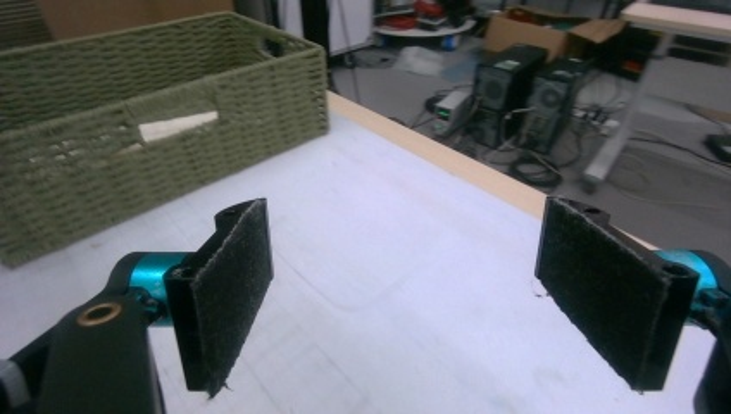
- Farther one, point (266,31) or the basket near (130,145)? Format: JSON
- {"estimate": "point (266,31)"}
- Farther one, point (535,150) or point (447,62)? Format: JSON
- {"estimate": "point (447,62)"}
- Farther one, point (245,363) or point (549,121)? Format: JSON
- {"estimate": "point (549,121)"}
